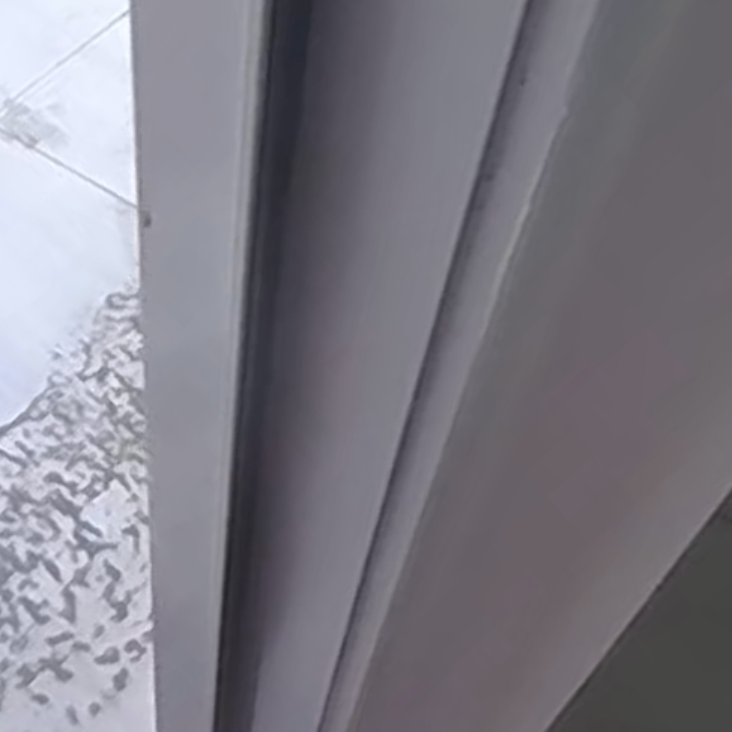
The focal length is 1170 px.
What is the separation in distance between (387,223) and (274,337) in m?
0.040

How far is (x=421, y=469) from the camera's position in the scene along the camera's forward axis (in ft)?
0.789

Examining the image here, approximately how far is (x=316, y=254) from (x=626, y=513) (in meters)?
0.118

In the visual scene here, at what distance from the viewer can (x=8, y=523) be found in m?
0.780

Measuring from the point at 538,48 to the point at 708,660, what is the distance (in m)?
0.659

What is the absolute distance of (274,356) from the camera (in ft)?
0.745

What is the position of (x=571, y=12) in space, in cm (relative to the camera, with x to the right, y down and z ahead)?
(2.6, -4.5, 15.6)

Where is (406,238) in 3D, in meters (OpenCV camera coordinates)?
(0.006, -0.021, 0.194)

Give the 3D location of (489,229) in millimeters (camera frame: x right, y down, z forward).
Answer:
(19, -21, 188)

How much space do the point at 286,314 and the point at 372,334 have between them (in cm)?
1.7

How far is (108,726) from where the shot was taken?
70.1 cm

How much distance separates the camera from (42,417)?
2.745 ft

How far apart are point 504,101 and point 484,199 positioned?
1.9 cm

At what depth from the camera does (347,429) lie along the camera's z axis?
237 millimetres

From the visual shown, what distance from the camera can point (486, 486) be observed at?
0.996ft

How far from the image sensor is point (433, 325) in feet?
0.676

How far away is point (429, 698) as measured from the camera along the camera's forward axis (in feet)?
1.263

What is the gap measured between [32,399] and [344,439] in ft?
2.124
